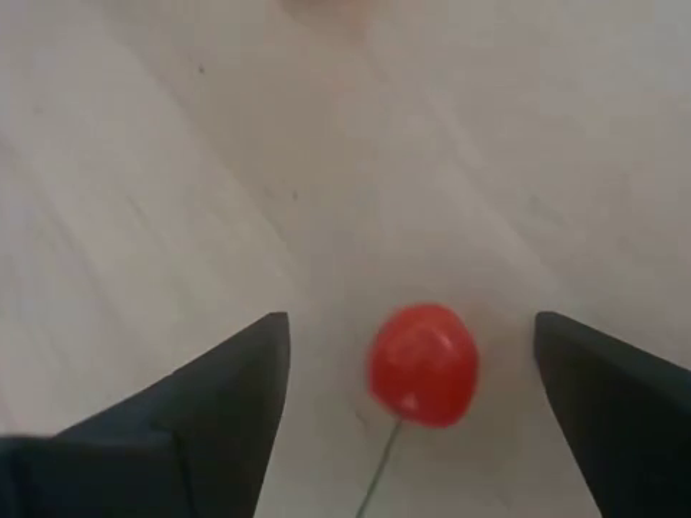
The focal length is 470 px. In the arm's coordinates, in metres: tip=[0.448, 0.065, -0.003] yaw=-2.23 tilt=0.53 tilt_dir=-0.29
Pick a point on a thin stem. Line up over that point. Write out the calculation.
Thin stem: pixel (376, 479)
Where the gripper would land: (425, 340)
Offset right in the image ≈ -0.013 m
Offset up in the image ≈ -0.034 m
Image right, in the arm's axes = (cos(yaw), sin(yaw)) = (cos(-2.23), sin(-2.23)) = (-0.612, -0.790)
Image up, in the arm's axes = (-sin(yaw), cos(yaw)) = (0.790, -0.612)
Move = offset right × image right + offset up × image up = -0.013 × (-0.612, -0.790) + (-0.034) × (0.790, -0.612) = (-0.019, 0.031) m
Target = tip + move = (0.448, 0.065) + (-0.019, 0.031) = (0.429, 0.096) m
Length of the move = √((-0.019)² + 0.031²) = 0.036 m
Lined up to begin with (within 0.02 m)? 0.036 ≥ 0.02, so no
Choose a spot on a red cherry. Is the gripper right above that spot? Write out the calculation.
Red cherry: pixel (425, 351)
Where the gripper would land: (425, 340)
Offset right in the image ≈ 0.001 m
Offset up in the image ≈ -0.002 m
Image right, in the arm's axes = (cos(yaw), sin(yaw)) = (cos(-2.23), sin(-2.23)) = (-0.612, -0.790)
Image up, in the arm's axes = (-sin(yaw), cos(yaw)) = (0.790, -0.612)
Move = offset right × image right + offset up × image up = 0.001 × (-0.612, -0.790) + (-0.002) × (0.790, -0.612) = (-0.002, 0.000) m
Target = tip + move = (0.448, 0.065) + (-0.002, 0.000) = (0.446, 0.065) m
Length of the move = √((-0.002)² + 0.000²) = 0.002 m
Lined up (within 0.02 m)? 0.002 < 0.02, so yes
